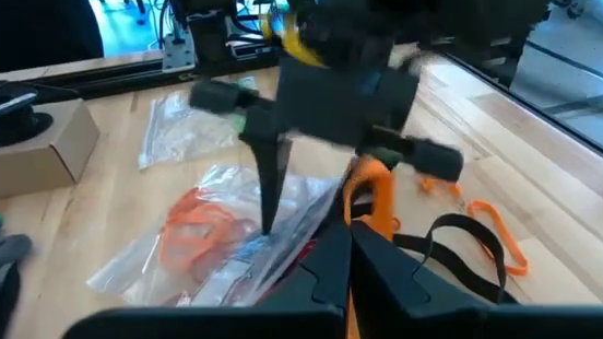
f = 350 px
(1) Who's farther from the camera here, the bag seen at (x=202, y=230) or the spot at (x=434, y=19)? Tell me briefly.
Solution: I'd go with the bag seen at (x=202, y=230).
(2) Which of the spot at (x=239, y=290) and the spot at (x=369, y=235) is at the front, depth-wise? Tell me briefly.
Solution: The spot at (x=369, y=235), I think.
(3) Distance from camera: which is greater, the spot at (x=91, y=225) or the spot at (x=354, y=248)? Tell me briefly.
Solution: I'd go with the spot at (x=91, y=225).
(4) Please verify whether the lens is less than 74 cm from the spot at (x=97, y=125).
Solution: Yes.
